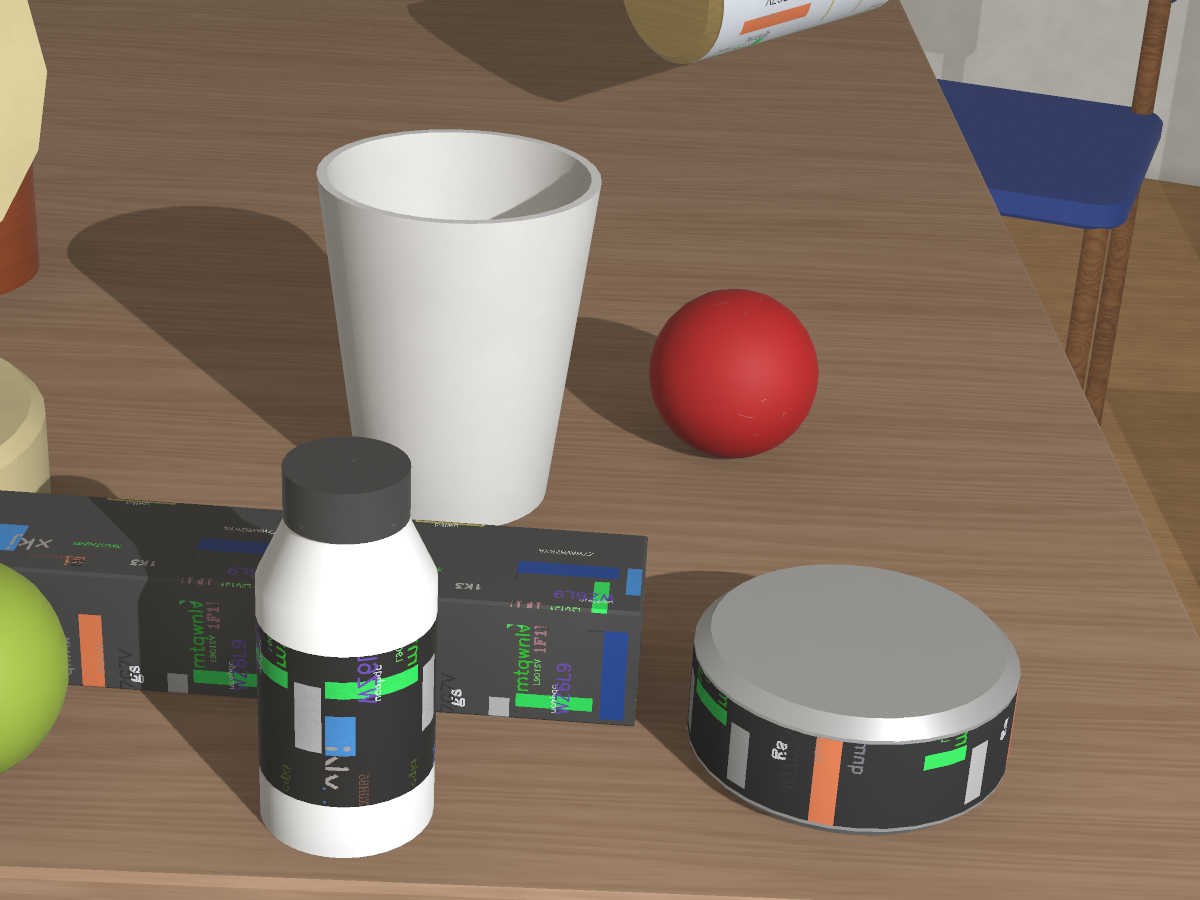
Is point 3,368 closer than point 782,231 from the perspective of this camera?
Yes

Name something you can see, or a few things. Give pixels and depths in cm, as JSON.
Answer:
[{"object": "bottle", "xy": [346, 654], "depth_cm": 50.3}, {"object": "ball", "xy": [733, 373], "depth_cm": 70.1}]

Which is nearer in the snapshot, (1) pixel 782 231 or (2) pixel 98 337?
(2) pixel 98 337

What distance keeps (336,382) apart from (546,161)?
0.437 feet

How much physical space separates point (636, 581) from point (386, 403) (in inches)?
4.65

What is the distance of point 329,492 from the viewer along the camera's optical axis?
0.49 m

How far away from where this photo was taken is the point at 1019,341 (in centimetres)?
84.0

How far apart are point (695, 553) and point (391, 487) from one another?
7.69 inches

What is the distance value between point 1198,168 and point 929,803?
360.9 cm

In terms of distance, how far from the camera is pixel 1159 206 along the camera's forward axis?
385.7 centimetres

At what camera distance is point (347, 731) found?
0.51 meters

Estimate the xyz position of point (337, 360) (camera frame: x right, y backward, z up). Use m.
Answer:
(-0.096, -0.793, 0.033)

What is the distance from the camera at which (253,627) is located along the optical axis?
0.58m

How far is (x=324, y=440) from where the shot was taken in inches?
20.33

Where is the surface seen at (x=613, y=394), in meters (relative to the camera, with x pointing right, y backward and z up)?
(0.005, -0.778, 0.020)

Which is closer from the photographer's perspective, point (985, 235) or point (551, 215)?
point (551, 215)

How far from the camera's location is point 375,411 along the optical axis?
2.188 ft

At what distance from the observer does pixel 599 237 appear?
3.016ft
